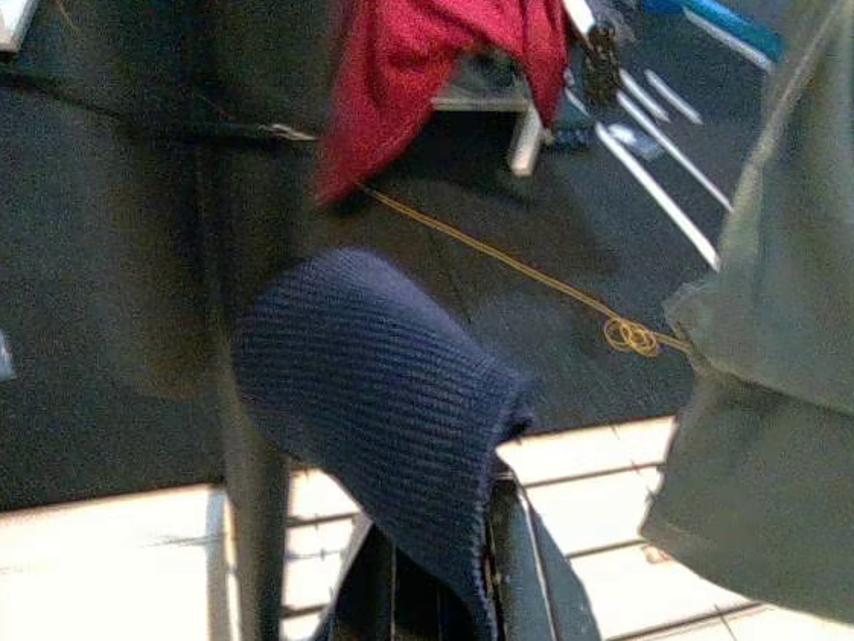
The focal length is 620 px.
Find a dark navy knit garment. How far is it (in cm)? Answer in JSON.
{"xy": [361, 376], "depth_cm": 7.4}
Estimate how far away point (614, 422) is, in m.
1.112
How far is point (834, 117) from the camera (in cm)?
24.7
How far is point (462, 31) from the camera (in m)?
1.148
